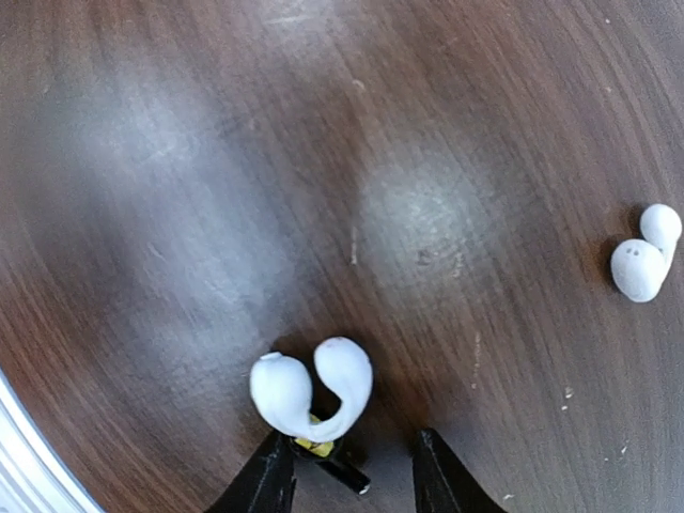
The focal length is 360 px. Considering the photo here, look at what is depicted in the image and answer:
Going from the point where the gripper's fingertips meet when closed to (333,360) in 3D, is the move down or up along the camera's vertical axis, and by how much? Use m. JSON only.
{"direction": "up", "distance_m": 0.031}

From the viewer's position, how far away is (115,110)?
7.8 centimetres

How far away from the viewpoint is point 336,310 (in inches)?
3.40

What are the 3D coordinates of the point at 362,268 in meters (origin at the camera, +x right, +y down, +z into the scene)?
(0.004, 0.003, 0.084)

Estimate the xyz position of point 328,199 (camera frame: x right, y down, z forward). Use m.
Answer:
(-0.004, -0.012, 0.082)

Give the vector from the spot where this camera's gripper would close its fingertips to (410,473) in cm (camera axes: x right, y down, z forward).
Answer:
(1.8, 1.2, 0.3)

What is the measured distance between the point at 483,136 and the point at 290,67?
0.158 feet

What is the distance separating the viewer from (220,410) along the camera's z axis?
92mm

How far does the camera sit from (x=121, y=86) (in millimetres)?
77

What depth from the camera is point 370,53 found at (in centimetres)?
7.6

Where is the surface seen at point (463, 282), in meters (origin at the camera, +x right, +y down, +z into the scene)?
(0.028, 0.007, 0.085)

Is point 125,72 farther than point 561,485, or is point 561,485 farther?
point 561,485

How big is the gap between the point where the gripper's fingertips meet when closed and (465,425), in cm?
3.3

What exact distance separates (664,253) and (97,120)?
0.16 m

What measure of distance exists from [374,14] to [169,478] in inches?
6.00

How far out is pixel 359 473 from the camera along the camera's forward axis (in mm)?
94

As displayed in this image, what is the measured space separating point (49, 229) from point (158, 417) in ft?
0.22

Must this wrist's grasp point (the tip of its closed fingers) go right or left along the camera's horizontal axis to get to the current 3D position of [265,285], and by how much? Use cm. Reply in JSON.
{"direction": "left", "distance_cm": 2.1}

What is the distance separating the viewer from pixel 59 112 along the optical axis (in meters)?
0.08

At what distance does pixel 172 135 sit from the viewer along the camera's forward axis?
3.12 inches

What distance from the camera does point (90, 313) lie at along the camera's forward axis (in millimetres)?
88

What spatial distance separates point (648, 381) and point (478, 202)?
9.3cm

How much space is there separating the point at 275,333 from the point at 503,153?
7.1cm

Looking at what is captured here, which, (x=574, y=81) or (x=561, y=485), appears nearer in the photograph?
(x=574, y=81)
